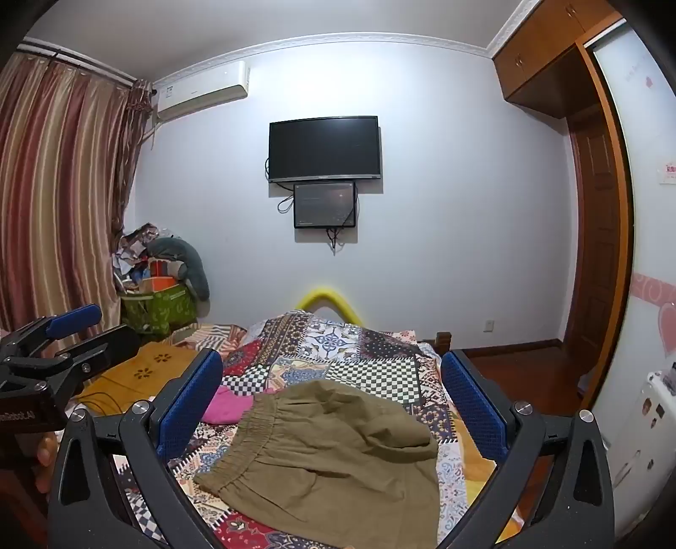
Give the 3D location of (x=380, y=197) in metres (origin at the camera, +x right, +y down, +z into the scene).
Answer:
(0.324, -0.536, 1.606)

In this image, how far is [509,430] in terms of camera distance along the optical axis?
0.206 ft

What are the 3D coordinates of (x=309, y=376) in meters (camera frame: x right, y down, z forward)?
(-0.059, 0.267, 0.687)

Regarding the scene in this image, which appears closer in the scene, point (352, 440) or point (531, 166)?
point (352, 440)

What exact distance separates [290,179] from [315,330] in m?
1.046

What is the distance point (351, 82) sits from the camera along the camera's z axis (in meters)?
1.451

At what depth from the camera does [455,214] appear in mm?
1573

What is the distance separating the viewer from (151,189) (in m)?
1.760

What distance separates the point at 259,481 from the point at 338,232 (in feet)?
4.995

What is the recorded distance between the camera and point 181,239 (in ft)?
5.576

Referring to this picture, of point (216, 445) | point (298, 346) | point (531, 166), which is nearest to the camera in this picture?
point (216, 445)

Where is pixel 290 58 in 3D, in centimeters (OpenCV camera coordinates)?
(-30.4, -168.8, 143.8)

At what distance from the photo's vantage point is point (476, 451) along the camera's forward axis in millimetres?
393

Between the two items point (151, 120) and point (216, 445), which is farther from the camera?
point (151, 120)

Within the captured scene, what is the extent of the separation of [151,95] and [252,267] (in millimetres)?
1989

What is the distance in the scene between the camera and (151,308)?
1438 millimetres

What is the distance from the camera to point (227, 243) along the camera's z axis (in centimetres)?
177.7

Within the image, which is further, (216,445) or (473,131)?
(473,131)

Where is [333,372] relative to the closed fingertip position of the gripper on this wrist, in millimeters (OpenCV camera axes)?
(7, 241, 622)

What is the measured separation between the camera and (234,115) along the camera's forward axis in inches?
62.41

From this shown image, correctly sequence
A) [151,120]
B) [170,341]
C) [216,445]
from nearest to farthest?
1. [216,445]
2. [170,341]
3. [151,120]

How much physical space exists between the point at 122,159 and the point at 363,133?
1.940m

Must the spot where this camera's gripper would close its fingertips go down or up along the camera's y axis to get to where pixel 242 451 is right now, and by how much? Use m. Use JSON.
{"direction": "down", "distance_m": 0.271}

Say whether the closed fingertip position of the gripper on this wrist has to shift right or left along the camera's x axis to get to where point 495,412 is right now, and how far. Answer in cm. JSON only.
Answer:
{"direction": "right", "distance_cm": 6.0}

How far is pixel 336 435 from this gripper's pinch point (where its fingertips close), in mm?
417

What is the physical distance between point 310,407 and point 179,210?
1.876m

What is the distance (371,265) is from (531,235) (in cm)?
128.0
